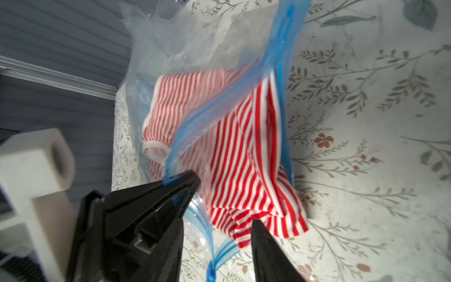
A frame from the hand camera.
How much approach distance remains between the fingertips and the red-and-white striped garment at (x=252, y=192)? Measure in centimetres. A rough figure will do. Write numbers in words.
Answer: Six centimetres
Left or right of the gripper: the red-and-white striped garment?
Answer: Right
